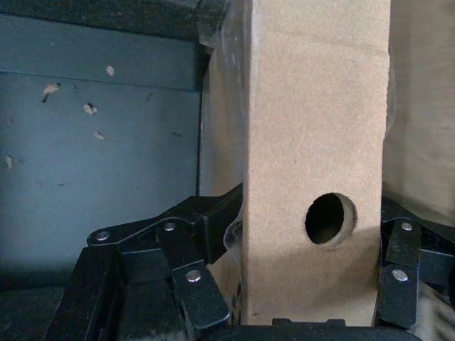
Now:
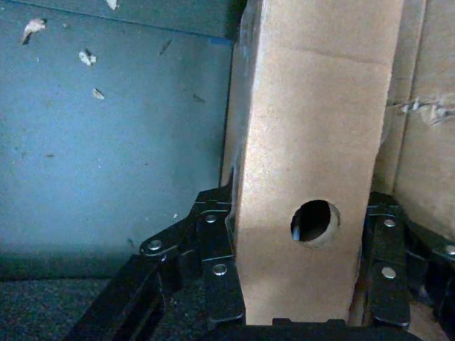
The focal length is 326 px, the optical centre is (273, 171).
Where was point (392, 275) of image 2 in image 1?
on the gripper
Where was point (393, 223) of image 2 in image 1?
on the gripper
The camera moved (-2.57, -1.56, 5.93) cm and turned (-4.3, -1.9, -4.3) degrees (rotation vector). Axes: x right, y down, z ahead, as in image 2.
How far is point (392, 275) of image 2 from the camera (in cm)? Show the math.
Match in image 1: it moves with the camera, so can't triangulate
Depth by eye ≈ 9.3 cm
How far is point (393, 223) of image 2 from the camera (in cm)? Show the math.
Match in image 1: it moves with the camera, so can't triangulate
Depth by eye ≈ 11.7 cm
